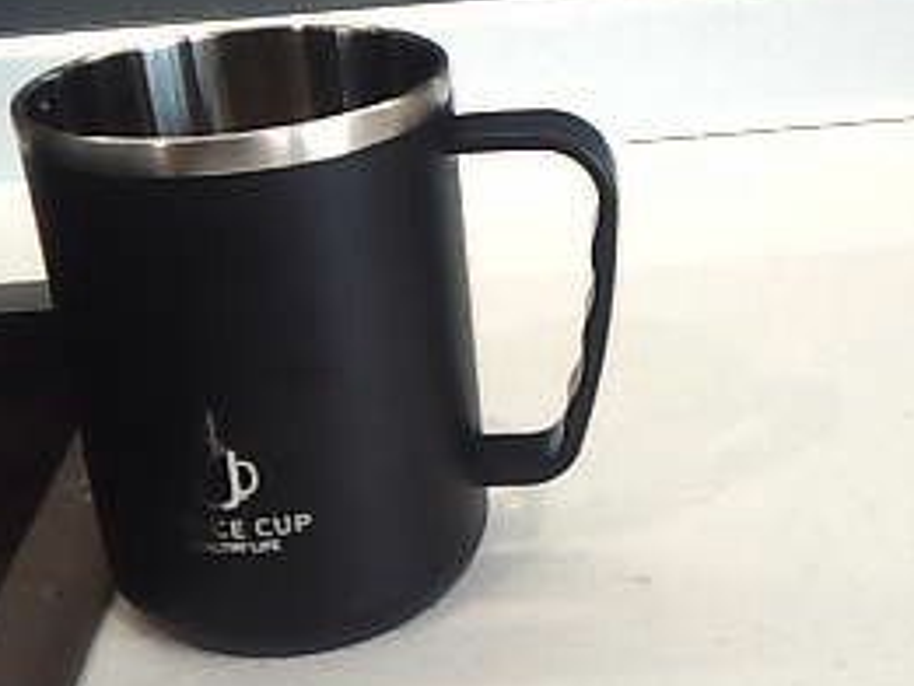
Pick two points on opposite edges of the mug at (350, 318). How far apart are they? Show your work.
True size ≈ 12.6 cm
Opposite edges: (288, 26), (413, 612)
Apparent size = √((413 − 288)² + (612 − 26)²) = 599 px
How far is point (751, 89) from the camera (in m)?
0.603
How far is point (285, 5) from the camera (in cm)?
60.5
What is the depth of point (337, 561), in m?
0.309
